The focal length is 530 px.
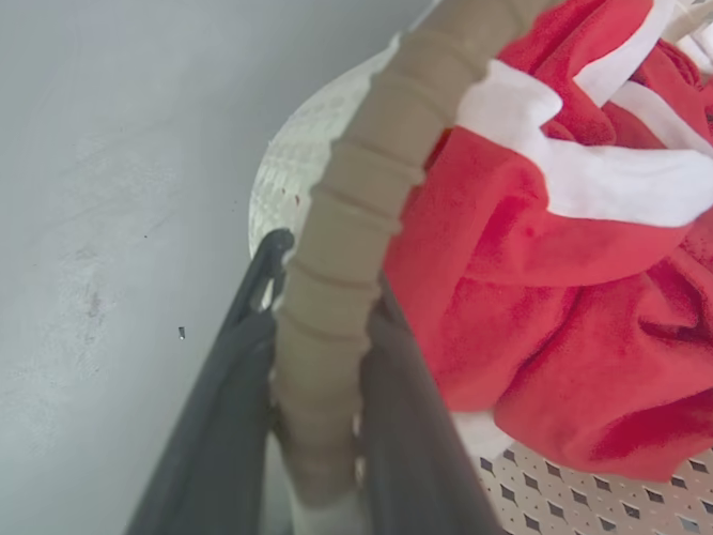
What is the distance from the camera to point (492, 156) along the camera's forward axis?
0.158m

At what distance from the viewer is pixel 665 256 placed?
0.201 metres

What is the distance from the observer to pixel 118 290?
1.330 ft

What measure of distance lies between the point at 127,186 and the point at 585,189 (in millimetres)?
324

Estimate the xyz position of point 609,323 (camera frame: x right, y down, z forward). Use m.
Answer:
(0.096, 0.021, 0.206)

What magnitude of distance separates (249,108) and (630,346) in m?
0.298

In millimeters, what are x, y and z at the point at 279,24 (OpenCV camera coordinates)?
(-57, -181, 369)

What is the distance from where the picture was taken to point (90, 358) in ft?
1.368

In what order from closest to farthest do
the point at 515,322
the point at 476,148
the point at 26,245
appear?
the point at 476,148, the point at 515,322, the point at 26,245

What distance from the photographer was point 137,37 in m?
0.349

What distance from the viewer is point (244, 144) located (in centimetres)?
39.2

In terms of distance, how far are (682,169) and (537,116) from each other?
2.55 inches

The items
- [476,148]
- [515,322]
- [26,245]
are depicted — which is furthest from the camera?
[26,245]

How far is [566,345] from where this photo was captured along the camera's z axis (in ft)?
0.690

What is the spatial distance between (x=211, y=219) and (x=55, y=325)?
0.147 meters

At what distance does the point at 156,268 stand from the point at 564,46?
1.074 ft

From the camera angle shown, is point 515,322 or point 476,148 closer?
point 476,148

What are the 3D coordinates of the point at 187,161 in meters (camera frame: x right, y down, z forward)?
(-0.128, -0.081, 0.387)

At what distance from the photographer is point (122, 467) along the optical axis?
0.452m

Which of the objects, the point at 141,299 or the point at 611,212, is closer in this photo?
the point at 611,212

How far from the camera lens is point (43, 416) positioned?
16.62 inches

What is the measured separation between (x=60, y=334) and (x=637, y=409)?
39.1 cm

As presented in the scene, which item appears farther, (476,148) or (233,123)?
(233,123)
